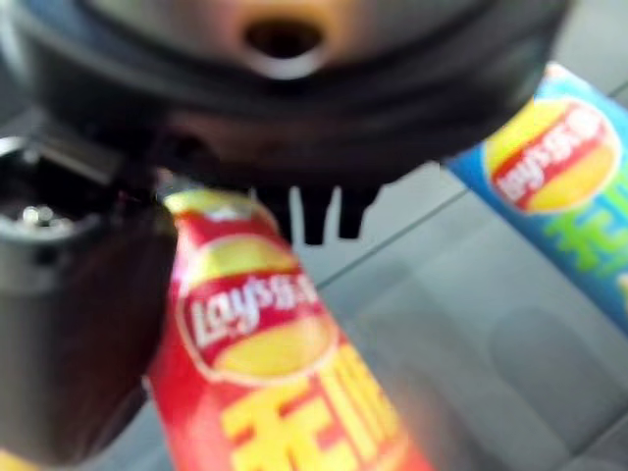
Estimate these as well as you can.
What's the range from the camera to point (554, 445) in cm? 19.9 cm
Distance from point (554, 445) to point (477, 246) in cm? 15.4 cm
What's the z-distance of point (146, 237) from the camera in cm? 6.1 cm
Do you think point (255, 197) or point (139, 244) is closer to the camera? Point (139, 244)
how far away is point (139, 244) from point (255, 197)
[cm] 5.6 cm
point (161, 157) further from lens than point (312, 266)
Answer yes or no. No
I want to know how far point (477, 246) is from the camera. [cm] 27.1 cm
